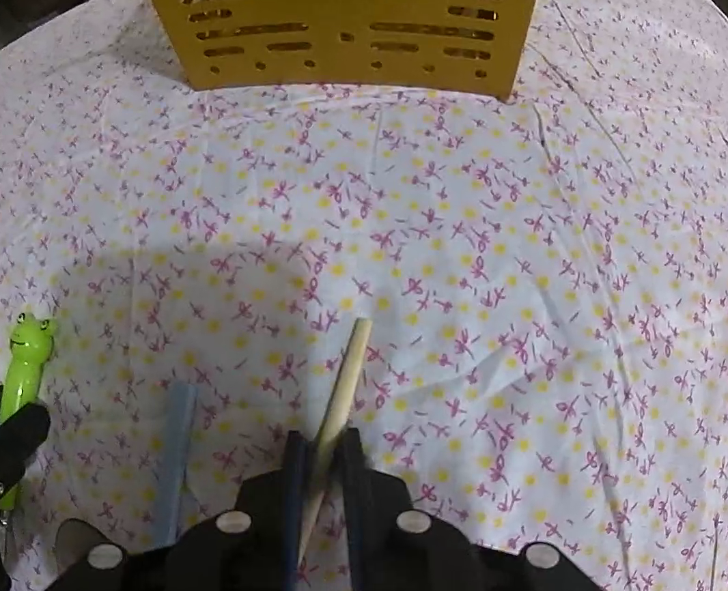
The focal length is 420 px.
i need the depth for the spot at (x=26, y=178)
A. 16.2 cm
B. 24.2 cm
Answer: A
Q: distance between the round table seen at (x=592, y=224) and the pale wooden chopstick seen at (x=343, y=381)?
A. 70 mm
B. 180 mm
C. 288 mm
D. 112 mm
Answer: D
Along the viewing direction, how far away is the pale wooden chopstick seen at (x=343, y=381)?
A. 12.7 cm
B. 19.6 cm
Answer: A
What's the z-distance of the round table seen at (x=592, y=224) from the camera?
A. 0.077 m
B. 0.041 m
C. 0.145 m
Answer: C
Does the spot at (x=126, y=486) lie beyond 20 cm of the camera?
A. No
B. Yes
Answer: A
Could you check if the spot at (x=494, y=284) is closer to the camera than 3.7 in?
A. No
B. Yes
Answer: A
